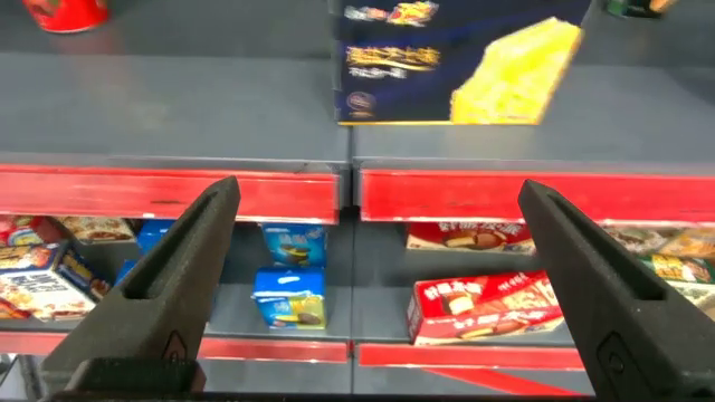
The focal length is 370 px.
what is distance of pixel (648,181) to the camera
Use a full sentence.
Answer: The camera depth at pixel (648,181) is 24.6 centimetres.
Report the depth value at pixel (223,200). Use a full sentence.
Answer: From the lens, pixel (223,200) is about 10.7 centimetres away.
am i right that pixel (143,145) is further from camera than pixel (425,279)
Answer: no
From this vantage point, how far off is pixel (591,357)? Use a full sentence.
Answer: Relative to the camera, pixel (591,357) sits at a depth of 8.5 centimetres.
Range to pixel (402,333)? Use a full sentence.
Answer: From where the picture was taken, pixel (402,333) is about 56.2 centimetres away.
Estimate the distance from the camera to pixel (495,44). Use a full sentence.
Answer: The image puts pixel (495,44) at a depth of 22.8 centimetres.
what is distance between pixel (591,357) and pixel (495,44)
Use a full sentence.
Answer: From pixel (591,357) to pixel (495,44) it is 20.0 centimetres.
